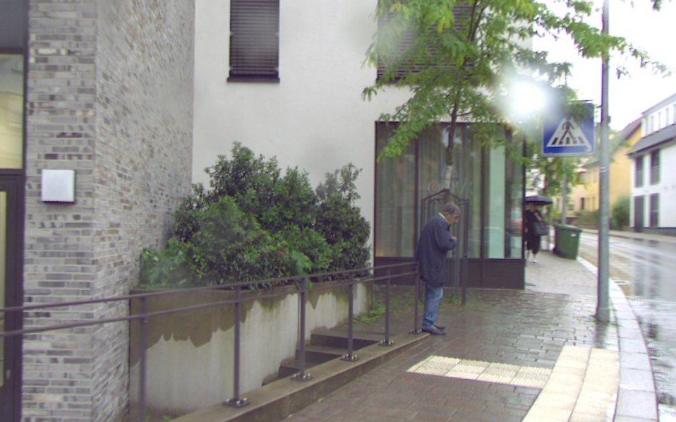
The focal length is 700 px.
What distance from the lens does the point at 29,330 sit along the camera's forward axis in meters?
5.75

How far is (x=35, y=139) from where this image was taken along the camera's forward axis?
19.0 feet

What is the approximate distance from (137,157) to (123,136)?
0.70 meters

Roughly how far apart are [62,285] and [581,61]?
8002 millimetres

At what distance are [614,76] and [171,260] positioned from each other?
23.3 ft

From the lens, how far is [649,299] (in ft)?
44.9

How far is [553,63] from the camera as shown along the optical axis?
10.6 meters

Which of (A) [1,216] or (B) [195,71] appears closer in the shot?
(A) [1,216]

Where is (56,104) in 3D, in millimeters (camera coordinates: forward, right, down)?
(5741, -2402, -881)

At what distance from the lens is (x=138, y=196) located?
25.7 feet

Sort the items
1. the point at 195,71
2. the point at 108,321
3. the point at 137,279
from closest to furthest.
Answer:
the point at 108,321, the point at 137,279, the point at 195,71

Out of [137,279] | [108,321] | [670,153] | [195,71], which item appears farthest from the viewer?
[670,153]

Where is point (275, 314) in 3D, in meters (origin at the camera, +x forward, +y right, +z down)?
(8.11, -0.75, 1.15)

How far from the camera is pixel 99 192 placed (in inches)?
234

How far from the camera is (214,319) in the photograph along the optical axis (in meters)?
7.53

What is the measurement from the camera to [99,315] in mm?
5874

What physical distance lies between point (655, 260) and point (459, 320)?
646 inches

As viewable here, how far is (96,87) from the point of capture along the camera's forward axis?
5891 millimetres

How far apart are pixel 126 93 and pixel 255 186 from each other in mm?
3609

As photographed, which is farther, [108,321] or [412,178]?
[412,178]

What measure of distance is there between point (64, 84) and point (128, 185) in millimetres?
1587

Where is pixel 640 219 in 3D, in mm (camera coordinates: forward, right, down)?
(54894, 22018, 622)

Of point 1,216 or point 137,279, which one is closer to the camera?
point 1,216
